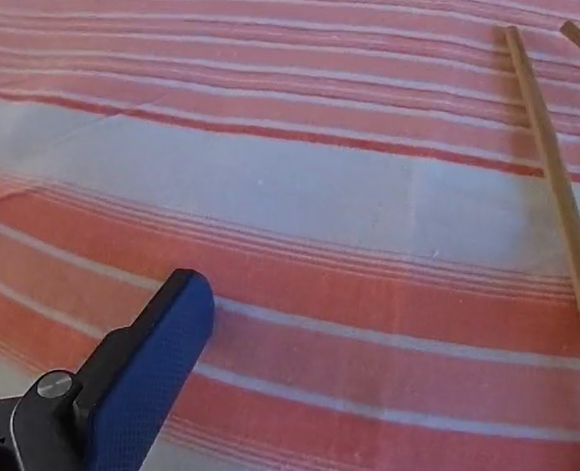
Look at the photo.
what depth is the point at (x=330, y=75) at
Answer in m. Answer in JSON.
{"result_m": 0.134}

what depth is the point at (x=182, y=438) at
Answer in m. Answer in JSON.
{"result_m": 0.117}

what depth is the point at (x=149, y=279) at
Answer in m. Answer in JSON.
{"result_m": 0.130}

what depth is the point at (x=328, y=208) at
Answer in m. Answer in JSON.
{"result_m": 0.124}

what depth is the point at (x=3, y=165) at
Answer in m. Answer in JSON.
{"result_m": 0.153}

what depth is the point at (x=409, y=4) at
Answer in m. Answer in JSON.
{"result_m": 0.135}

